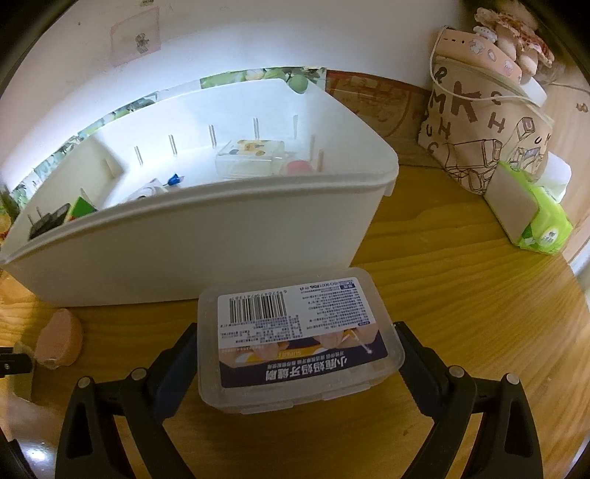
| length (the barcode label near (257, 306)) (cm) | 2.6 |
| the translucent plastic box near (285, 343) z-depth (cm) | 9.0 |
